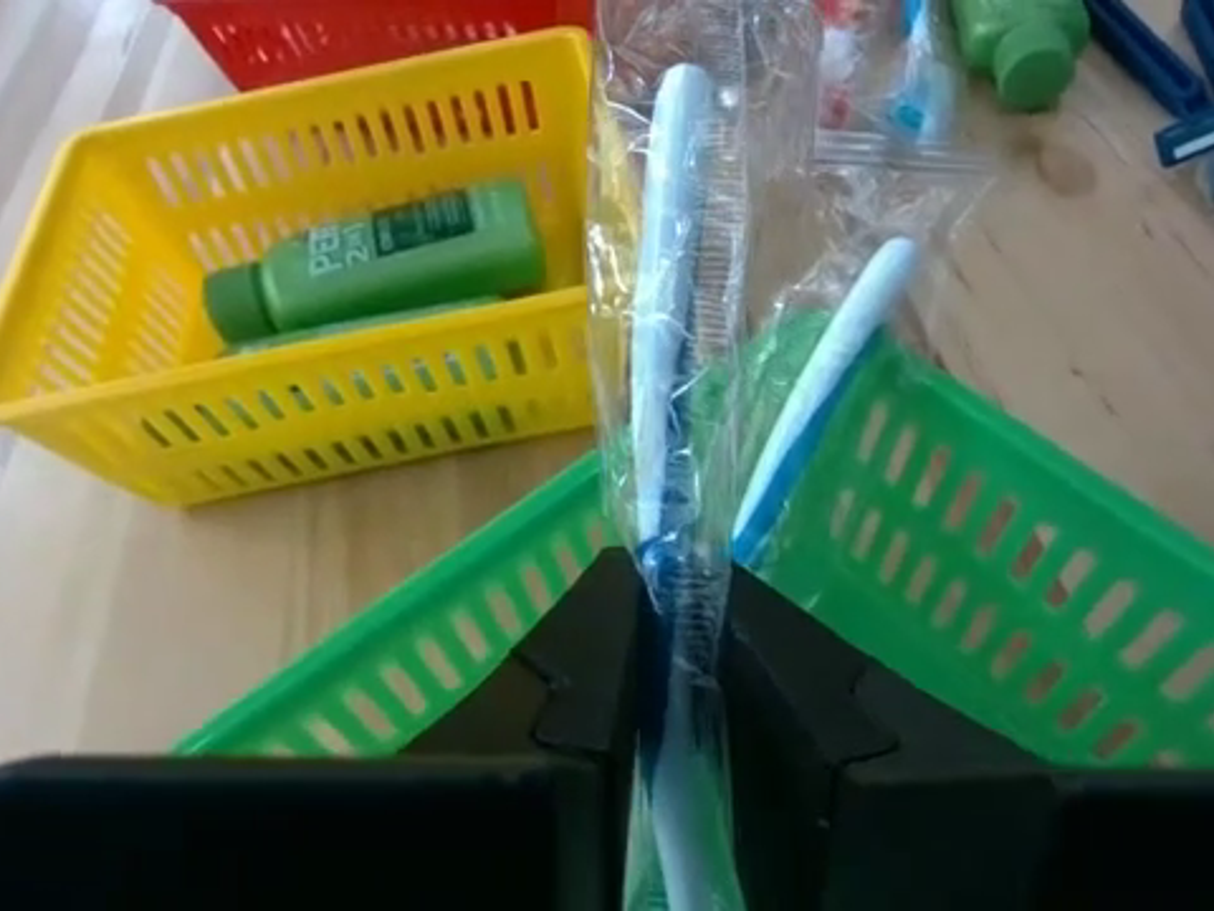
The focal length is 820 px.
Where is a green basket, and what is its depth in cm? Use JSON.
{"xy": [982, 565], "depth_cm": 14.6}
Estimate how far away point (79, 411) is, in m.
0.18
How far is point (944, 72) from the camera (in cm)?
28.3
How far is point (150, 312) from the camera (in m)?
0.24
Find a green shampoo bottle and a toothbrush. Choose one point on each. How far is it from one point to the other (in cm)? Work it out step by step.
Green shampoo bottle: pixel (448, 249), depth ≈ 22.9 cm
Toothbrush: pixel (876, 292), depth ≈ 13.6 cm
Offset in the image plane ≈ 9.3 cm
Depth offset = 22.9 - 13.6 = 9.3 cm
Straight-line distance = sqrt(offset in the image plane^2 + depth offset^2) = sqrt(9.3^2 + 9.3^2) = 13.2 cm
